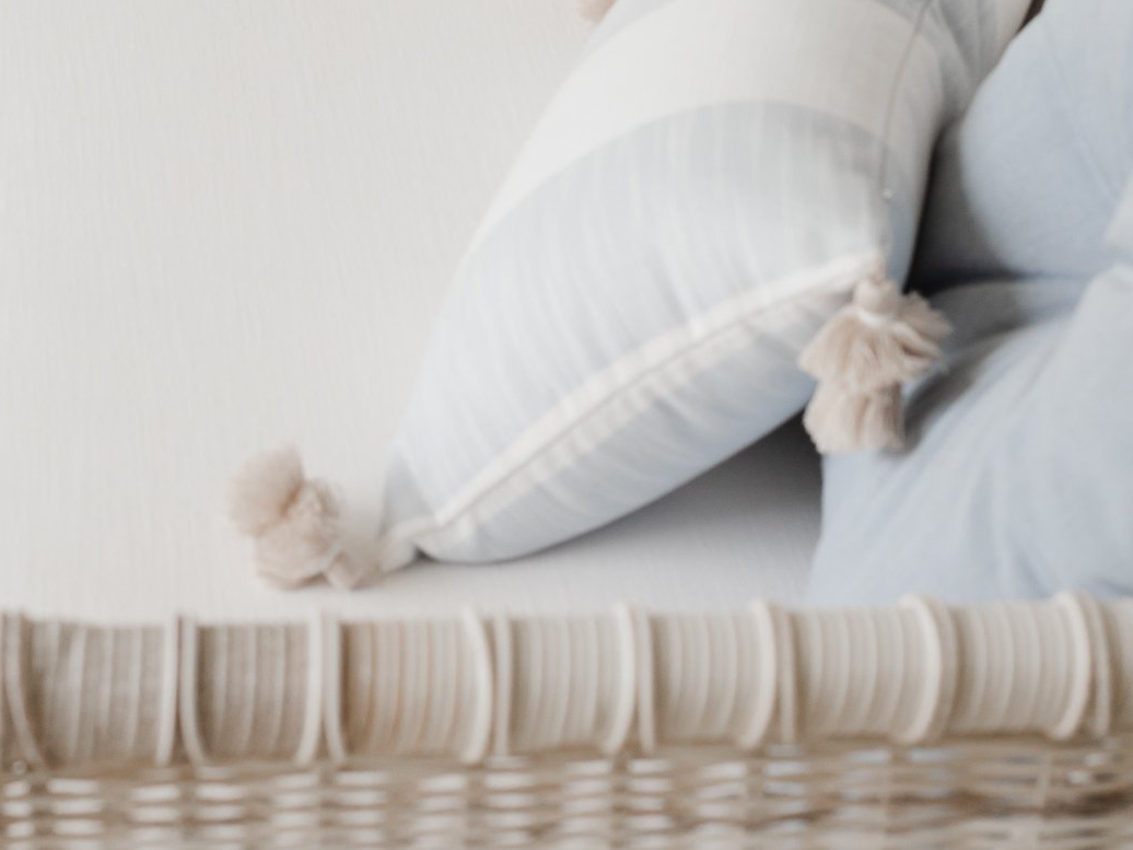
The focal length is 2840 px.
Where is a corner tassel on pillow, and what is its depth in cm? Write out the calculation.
Pixel: (868, 367)
Edge pixels: (829, 452), (901, 294)
Size in pixels = √((901 - 829)² + (452 - 294)²) = 174 px
True size ≈ 8.0 cm
Depth = focal length × true size / size in pixels = 2840 × 8.0 / 174 = 130.6 cm
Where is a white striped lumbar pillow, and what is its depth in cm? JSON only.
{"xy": [736, 179], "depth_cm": 134.2}
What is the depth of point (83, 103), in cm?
160.6
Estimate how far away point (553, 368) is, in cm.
137.2
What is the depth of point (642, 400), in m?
1.361
